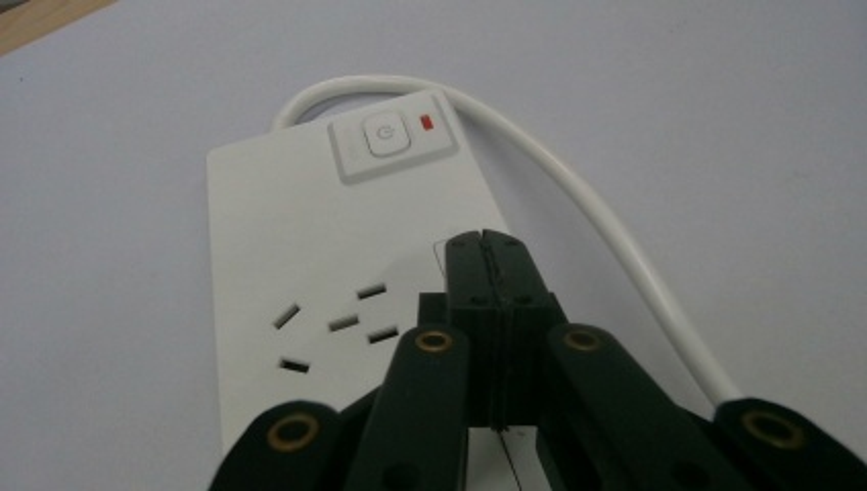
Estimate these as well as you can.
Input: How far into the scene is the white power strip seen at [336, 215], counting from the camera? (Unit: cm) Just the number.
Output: 13.3
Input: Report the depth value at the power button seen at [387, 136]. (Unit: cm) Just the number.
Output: 14.4
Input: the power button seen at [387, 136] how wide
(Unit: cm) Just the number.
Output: 1.3
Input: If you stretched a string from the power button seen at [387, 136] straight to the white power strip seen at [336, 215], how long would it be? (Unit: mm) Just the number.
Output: 32
